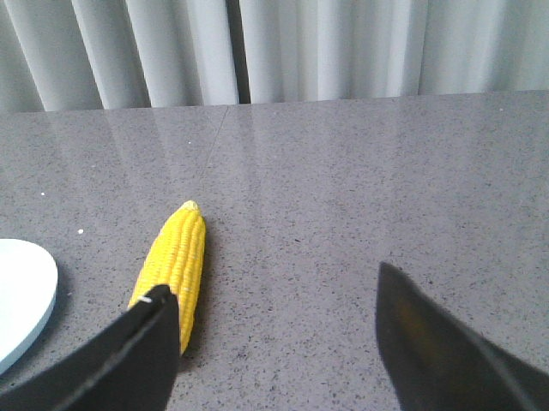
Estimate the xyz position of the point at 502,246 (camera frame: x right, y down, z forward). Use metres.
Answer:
(0.212, 0.047, 0.393)

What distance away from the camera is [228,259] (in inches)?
15.96

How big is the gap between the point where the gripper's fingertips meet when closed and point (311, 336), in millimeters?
225

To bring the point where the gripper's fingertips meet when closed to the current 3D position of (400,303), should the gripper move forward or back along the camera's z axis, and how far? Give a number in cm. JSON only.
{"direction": "back", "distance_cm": 1.9}

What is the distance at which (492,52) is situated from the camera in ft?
2.135

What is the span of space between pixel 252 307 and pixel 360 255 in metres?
0.114

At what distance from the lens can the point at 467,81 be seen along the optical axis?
68.4cm

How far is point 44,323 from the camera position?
342 millimetres

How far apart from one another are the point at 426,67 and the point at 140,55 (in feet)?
1.517

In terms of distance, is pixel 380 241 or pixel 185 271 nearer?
pixel 185 271

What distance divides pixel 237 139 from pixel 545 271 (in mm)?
407

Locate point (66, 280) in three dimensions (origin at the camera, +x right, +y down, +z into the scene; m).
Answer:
(-0.191, 0.079, 0.396)

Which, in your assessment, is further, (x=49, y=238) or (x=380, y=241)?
(x=49, y=238)

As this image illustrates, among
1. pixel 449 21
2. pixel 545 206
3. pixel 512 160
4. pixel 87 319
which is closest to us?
pixel 87 319

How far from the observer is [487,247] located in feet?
1.290

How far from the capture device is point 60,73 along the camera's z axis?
0.726m

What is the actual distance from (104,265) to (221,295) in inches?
5.03

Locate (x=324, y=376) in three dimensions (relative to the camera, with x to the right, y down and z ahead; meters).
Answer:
(0.037, 0.127, 0.298)

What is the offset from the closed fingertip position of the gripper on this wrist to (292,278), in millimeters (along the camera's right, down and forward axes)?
(16, 42, 261)

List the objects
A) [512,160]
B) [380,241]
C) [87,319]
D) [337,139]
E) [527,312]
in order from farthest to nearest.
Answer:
1. [337,139]
2. [512,160]
3. [380,241]
4. [87,319]
5. [527,312]

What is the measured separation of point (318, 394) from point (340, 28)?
535 millimetres

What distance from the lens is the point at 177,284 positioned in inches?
12.59

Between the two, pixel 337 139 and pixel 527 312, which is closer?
pixel 527 312

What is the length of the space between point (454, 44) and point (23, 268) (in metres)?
0.649

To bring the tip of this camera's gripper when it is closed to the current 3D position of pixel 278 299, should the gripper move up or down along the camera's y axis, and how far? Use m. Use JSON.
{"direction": "down", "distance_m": 0.056}

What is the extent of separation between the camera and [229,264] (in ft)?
1.307

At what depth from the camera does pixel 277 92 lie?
72.4 cm
